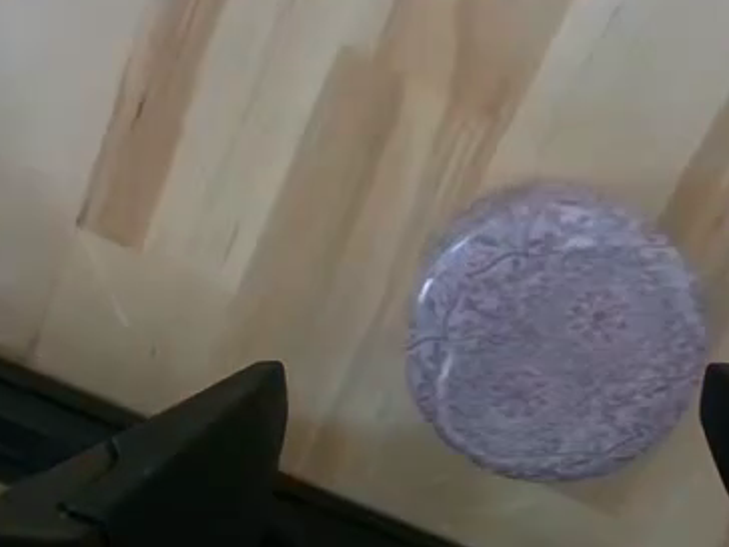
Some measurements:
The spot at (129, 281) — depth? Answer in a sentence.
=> It's about 188 mm away.
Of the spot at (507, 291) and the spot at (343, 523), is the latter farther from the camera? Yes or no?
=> Yes.
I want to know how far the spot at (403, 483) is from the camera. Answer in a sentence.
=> It's roughly 205 mm from the lens.
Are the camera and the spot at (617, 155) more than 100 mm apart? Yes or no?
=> Yes.
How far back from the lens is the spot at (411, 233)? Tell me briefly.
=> About 181 mm from the camera.
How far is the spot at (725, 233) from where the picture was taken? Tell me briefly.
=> Somewhere near 178 mm.
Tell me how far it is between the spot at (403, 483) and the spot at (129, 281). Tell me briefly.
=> Roughly 102 mm in a straight line.
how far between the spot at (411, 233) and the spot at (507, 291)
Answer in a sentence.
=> My estimate is 47 mm.
